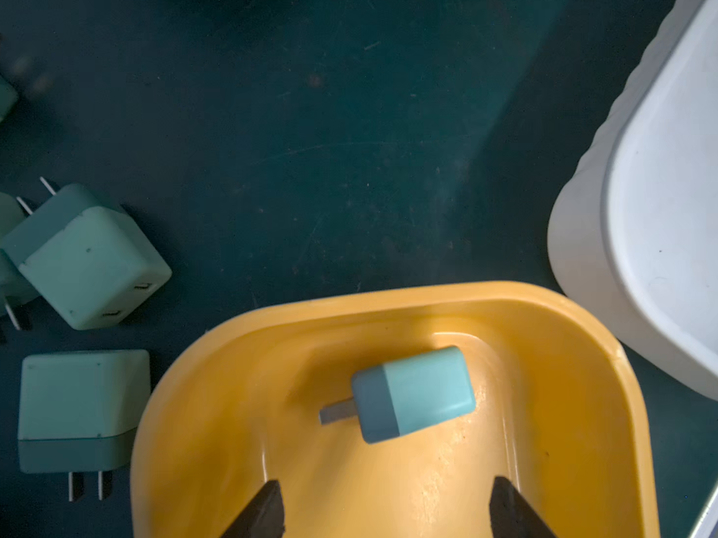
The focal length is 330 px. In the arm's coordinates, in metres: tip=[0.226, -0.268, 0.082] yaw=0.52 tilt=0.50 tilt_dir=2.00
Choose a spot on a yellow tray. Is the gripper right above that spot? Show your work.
Yellow tray: at (393, 498)
Where the gripper would land: (384, 438)
Offset right in the image ≈ 0.006 m
Offset up in the image ≈ -0.042 m
Image right, in the arm's axes = (cos(yaw), sin(yaw)) = (cos(0.52), sin(0.52)) = (0.868, 0.497)
Image up, in the arm's axes = (-sin(yaw), cos(yaw)) = (-0.497, 0.868)
Move = offset right × image right + offset up × image up = 0.006 × (0.868, 0.497) + (-0.042) × (-0.497, 0.868) = (0.026, -0.033) m
Target = tip + move = (0.226, -0.268) + (0.026, -0.033) = (0.252, -0.301) m
Distance to move = √(0.026² + (-0.033)²) = 0.042 m
Lined up (within 0.02 m)? 0.042 ≥ 0.02, so no
